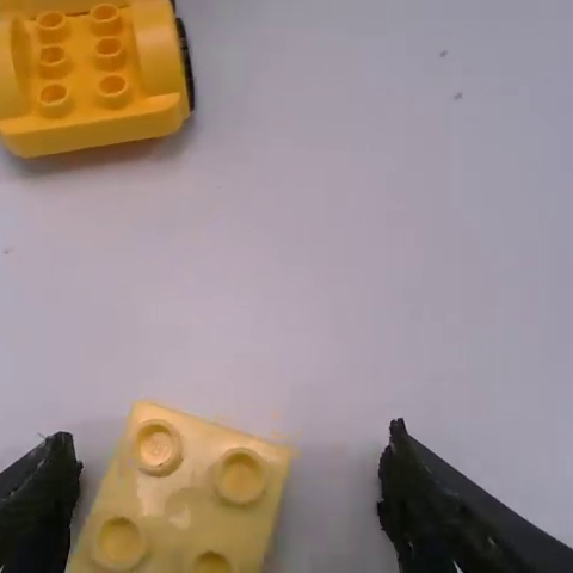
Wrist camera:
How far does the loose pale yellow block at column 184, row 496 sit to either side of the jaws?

Compared with the fingertips, the loose pale yellow block at column 184, row 496 sits off to the side by 0.3 in left.

